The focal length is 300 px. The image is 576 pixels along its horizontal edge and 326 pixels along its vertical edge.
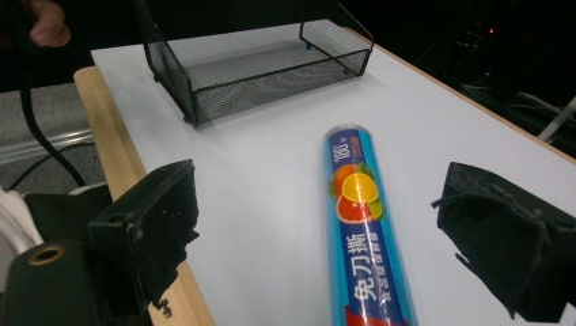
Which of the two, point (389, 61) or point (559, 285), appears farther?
point (389, 61)

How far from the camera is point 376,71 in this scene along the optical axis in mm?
541

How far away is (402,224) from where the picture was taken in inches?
12.05

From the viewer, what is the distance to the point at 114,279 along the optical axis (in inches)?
2.46

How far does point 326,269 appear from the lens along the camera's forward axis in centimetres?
26.3

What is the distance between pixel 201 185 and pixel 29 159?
1.280 metres

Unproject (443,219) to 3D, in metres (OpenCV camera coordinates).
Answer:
(0.046, 0.016, 0.087)

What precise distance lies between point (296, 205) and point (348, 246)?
0.314 feet

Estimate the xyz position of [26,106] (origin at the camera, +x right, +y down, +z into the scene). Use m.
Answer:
(-0.345, -0.076, 0.388)

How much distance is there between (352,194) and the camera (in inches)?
9.94

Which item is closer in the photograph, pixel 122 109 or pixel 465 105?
pixel 122 109

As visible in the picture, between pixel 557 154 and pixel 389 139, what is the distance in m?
0.268

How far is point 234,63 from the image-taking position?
0.505 metres

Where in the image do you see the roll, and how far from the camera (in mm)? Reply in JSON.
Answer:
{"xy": [360, 224], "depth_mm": 231}

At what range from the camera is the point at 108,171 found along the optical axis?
33.2cm

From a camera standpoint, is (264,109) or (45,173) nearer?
(264,109)

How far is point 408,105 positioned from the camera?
47.1 centimetres

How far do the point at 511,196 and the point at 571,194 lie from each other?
16.75 inches
